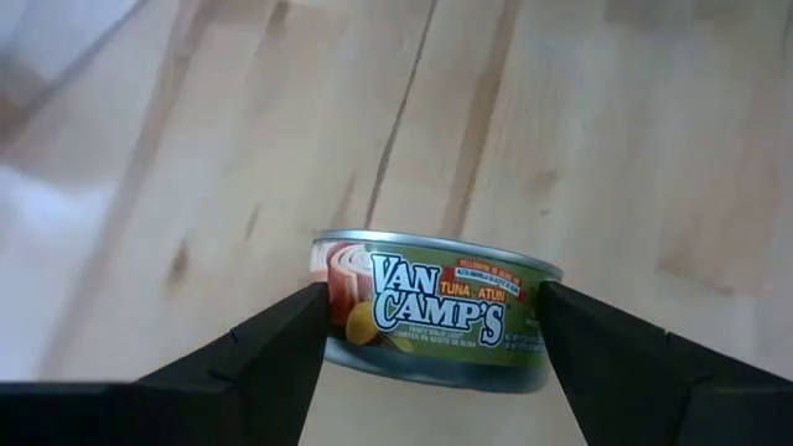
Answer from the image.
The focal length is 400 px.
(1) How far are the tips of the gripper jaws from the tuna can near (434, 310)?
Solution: 1.6 cm
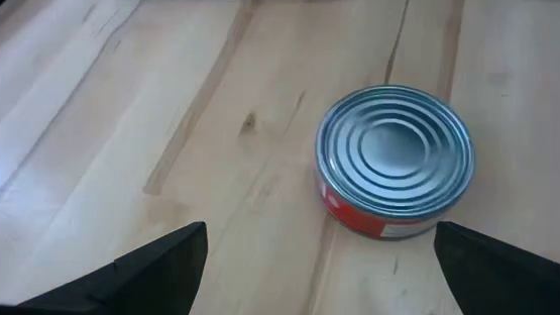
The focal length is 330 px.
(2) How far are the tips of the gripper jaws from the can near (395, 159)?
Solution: 8.1 cm
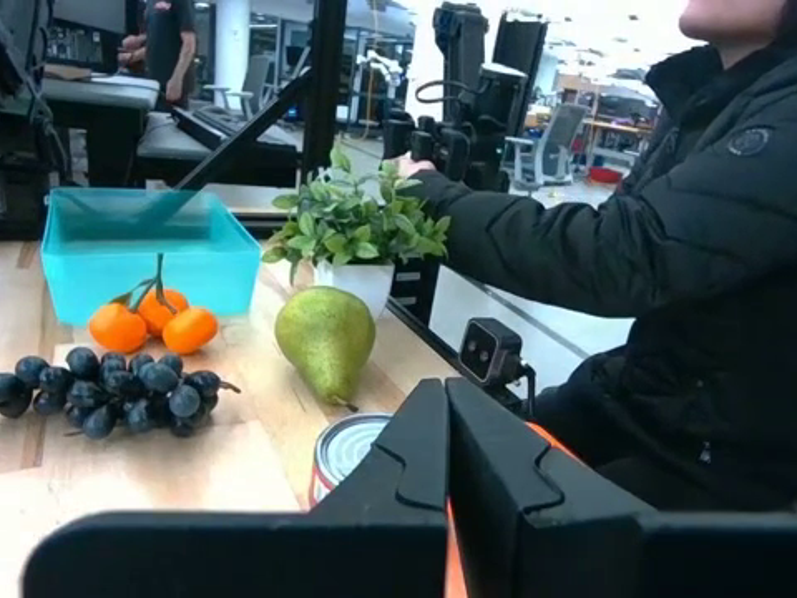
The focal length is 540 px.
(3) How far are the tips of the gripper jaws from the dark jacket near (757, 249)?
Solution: 42.6 cm
